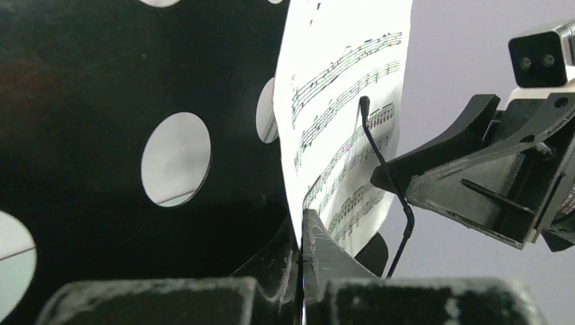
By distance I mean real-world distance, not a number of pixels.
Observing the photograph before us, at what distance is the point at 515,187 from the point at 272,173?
0.159 metres

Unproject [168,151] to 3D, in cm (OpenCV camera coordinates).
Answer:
(-2.5, -0.2, 7.4)

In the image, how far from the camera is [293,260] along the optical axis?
8.9 cm

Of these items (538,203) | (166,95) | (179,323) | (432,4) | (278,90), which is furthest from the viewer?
(432,4)

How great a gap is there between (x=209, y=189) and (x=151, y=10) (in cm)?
4.5

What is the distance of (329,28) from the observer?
13.1 centimetres

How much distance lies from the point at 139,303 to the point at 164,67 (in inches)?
1.84

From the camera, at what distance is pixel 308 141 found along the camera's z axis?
5.41 inches

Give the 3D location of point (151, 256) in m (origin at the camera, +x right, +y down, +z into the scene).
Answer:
(-0.030, 0.021, 0.077)

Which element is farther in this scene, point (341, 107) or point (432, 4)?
point (432, 4)

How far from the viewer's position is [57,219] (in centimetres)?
5.5

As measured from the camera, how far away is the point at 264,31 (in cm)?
9.4

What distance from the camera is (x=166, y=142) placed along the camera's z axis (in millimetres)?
72

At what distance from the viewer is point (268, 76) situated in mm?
103

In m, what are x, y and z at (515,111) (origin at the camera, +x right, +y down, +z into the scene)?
(0.160, -0.036, 0.230)

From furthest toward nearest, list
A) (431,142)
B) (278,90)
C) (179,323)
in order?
1. (431,142)
2. (278,90)
3. (179,323)

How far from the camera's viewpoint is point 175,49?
0.068 m

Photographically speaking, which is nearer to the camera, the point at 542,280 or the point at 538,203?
the point at 538,203

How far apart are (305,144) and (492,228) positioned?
5.37 inches

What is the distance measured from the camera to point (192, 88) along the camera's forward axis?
75 millimetres

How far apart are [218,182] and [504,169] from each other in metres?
0.174

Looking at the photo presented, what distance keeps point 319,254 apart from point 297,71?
0.060m

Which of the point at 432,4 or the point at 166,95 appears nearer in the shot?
the point at 166,95
